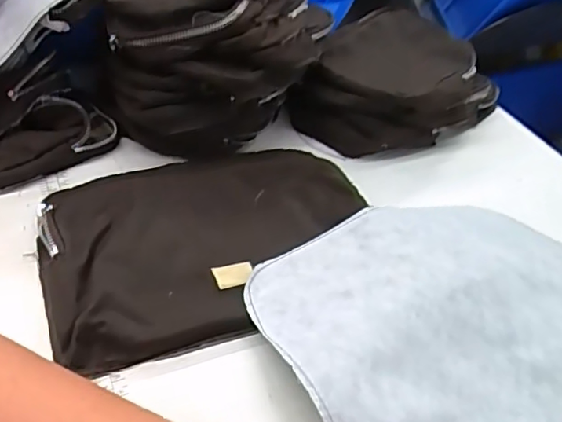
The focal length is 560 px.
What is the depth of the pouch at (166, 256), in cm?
40.3
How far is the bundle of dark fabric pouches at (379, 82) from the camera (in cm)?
53.0
